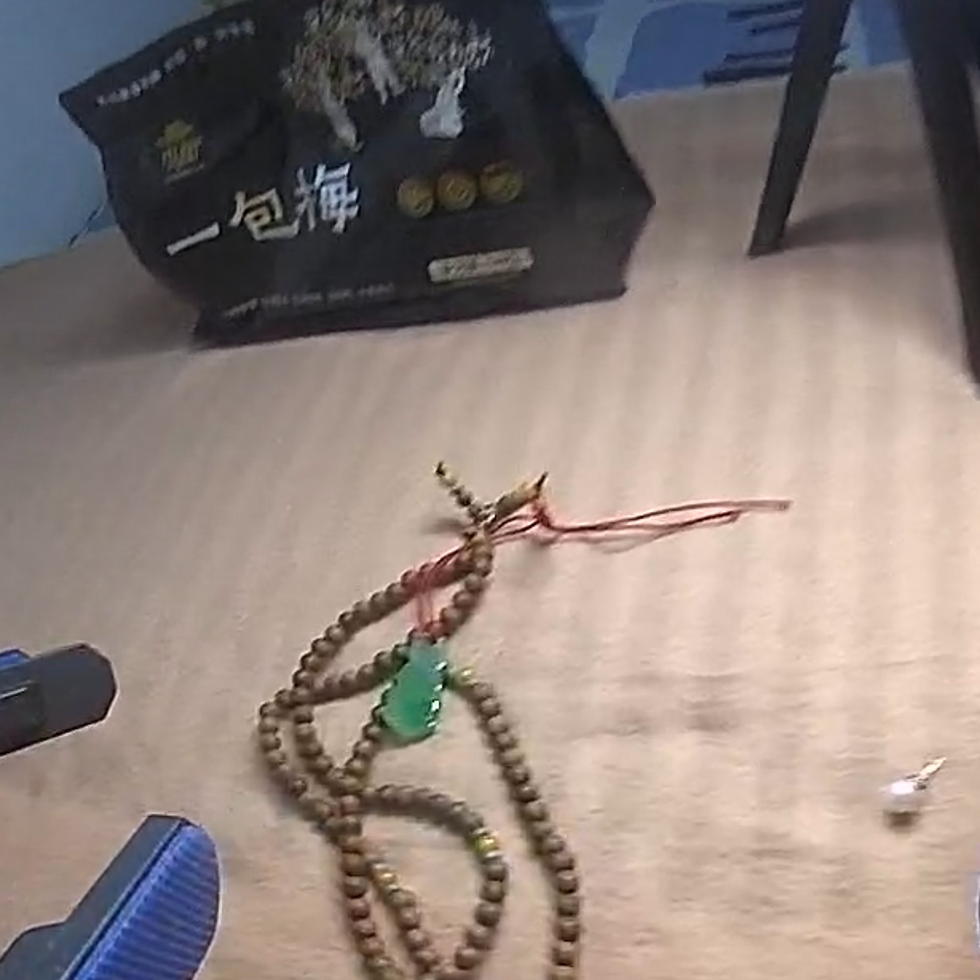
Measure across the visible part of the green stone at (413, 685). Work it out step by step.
Physical size ≈ 3.3 cm
Edge pixels: (401, 743), (424, 640)
Size in pixels = sqrt((424 - 401)^2 + (743 - 640)^2) = 106 px
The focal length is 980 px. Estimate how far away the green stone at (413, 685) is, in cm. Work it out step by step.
Distance = focal length * physical size / size in pixels = 980 * 3.3 / 106 = 30.5 cm
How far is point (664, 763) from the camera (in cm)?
26.3
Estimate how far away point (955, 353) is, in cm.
31.9
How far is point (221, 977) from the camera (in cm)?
26.0
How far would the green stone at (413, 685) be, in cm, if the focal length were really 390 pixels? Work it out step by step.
Distance = focal length * physical size / size in pixels = 390 * 3.3 / 106 = 12.1 cm
